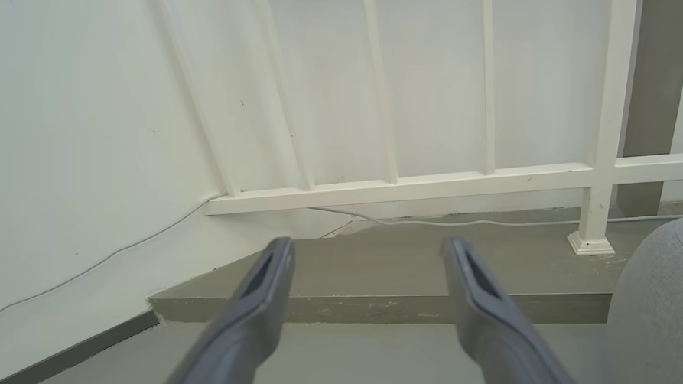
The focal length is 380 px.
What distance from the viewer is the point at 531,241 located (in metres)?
0.792

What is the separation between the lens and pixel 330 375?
0.675 meters

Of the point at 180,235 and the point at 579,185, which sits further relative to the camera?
the point at 180,235

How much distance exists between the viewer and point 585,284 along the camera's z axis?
644 millimetres

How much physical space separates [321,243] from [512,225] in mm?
472

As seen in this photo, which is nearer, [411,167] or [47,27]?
[47,27]

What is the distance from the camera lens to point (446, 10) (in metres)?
0.835

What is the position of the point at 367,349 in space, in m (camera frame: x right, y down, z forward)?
(0.052, 0.309, 0.714)

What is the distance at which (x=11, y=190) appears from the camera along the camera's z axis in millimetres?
725

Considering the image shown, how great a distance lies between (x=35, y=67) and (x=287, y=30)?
515 millimetres

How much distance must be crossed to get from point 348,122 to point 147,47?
1.558 feet

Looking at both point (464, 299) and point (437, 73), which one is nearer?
point (464, 299)

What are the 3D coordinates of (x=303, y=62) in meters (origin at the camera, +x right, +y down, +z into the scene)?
(-0.092, -0.320, 0.957)

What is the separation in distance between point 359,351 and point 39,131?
2.452 ft

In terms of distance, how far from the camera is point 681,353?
299 millimetres

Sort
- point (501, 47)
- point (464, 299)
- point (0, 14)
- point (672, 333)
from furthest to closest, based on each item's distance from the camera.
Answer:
point (501, 47)
point (0, 14)
point (672, 333)
point (464, 299)

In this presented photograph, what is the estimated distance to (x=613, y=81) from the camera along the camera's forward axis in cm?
60.9

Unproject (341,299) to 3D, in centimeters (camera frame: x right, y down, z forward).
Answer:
(0.2, 22.3, 76.4)

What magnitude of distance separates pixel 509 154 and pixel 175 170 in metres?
0.800

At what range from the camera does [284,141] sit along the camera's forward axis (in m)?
0.981

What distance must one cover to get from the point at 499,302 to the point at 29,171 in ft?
3.007

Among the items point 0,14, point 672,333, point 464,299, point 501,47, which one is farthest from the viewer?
point 501,47

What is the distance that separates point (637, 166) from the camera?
0.639m
